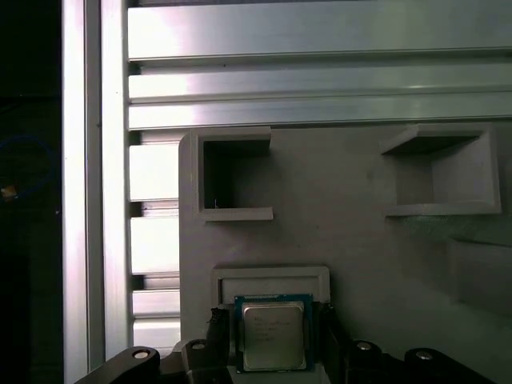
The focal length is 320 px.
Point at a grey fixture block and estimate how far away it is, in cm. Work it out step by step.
Location: (283, 280)
Endpoints: (211, 287), (328, 282)
Apparent size = √((328 - 211)² + (287 - 282)²) = 117 px
True size ≈ 5.7 cm
Depth = focal length · true size / apparent size = 320 · 5.7 / 117 = 15.6 cm
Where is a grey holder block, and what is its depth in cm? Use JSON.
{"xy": [445, 163], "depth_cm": 15.6}
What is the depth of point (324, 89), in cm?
17.8
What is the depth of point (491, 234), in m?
0.168
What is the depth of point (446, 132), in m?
0.132
